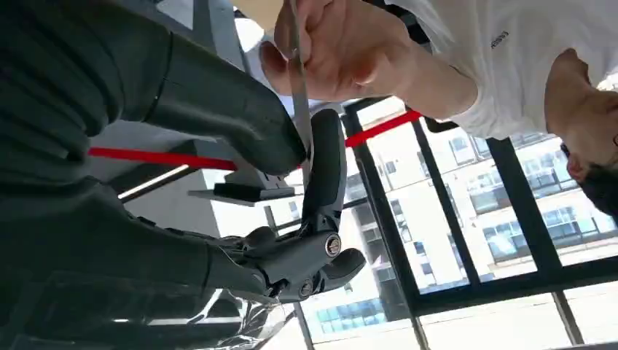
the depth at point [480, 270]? about 2.829m
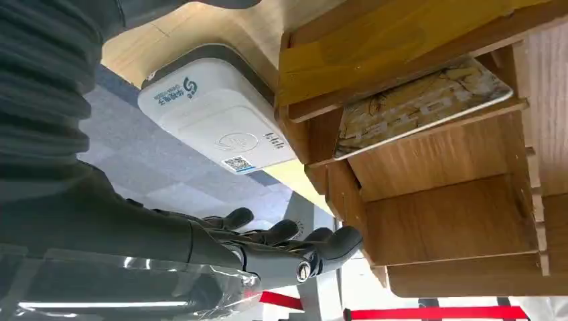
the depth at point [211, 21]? about 0.174m
